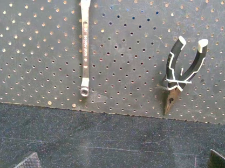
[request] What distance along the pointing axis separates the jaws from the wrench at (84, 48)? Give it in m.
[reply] 0.238 meters
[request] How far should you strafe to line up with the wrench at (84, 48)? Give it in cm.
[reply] 7.9 centimeters to the left
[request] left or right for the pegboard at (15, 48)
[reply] left
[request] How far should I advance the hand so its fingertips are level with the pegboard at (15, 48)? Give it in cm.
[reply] 24.3 centimeters
